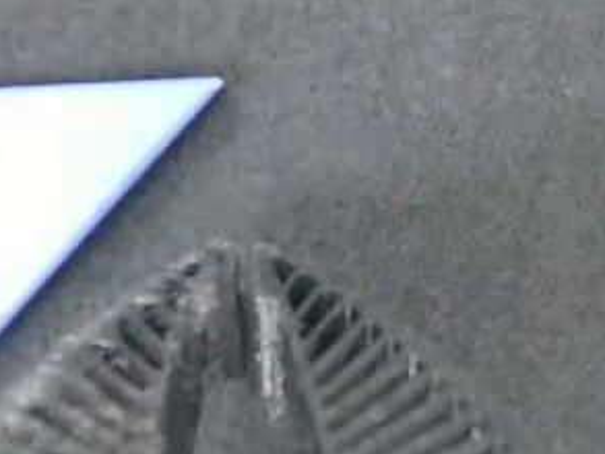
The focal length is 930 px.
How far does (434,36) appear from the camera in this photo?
140 millimetres

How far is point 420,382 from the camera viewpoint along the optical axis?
10.2 cm

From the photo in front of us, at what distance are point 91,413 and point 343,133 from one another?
0.197 ft

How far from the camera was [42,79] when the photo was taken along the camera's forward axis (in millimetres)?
135

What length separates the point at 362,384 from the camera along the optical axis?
0.337 ft

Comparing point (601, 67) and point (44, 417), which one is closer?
point (44, 417)

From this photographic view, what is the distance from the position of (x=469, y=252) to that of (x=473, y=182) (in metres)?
0.01

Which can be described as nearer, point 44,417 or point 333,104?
point 44,417

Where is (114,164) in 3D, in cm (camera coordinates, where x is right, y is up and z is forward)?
(-2.6, 0.9, 13.2)

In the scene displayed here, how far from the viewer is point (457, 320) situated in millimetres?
146

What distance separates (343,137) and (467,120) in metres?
0.02

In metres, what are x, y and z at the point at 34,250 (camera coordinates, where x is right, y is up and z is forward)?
(-0.037, -0.003, 0.132)

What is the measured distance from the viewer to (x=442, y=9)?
0.458ft

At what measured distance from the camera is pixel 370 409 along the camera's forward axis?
0.10m

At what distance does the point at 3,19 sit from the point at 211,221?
0.136ft

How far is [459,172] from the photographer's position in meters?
0.14

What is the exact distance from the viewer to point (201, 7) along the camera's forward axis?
5.36 inches

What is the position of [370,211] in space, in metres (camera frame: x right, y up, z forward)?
(0.010, 0.002, 0.142)

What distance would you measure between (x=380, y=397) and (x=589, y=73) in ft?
0.23

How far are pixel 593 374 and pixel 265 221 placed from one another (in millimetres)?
58

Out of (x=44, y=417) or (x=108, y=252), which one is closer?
(x=44, y=417)
